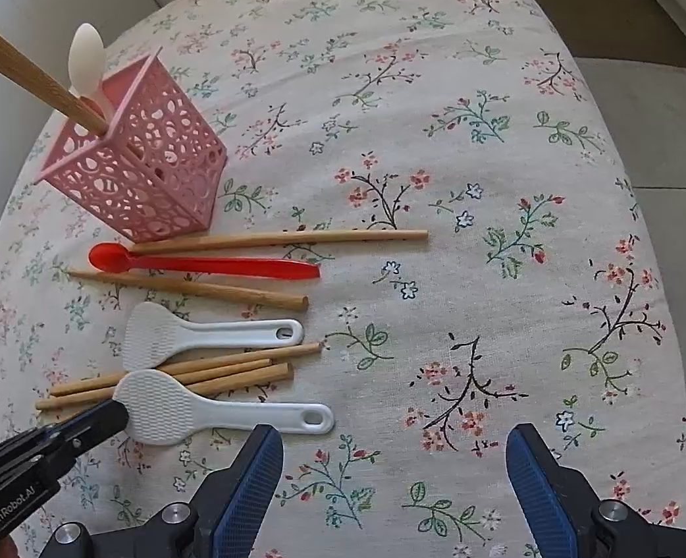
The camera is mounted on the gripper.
At what distance from the camera does the floral cloth at column 474, row 145 appear? Use a full sentence.

The floral cloth at column 474, row 145 has a depth from the camera of 8 inches.

Of the two, the surface at column 498, row 82 and the surface at column 573, row 193, which one is farther back? Use a full sentence.

Comparing the surface at column 573, row 193 and the surface at column 498, row 82, the more distant object is the surface at column 498, row 82.

What's the z-distance of the surface at column 272, row 262 from the camera? Use a full sentence.

The range from the camera to the surface at column 272, row 262 is 9 inches.

Check whether the distance from the camera to the surface at column 140, row 322 is below 16 inches. Return a boolean.

True

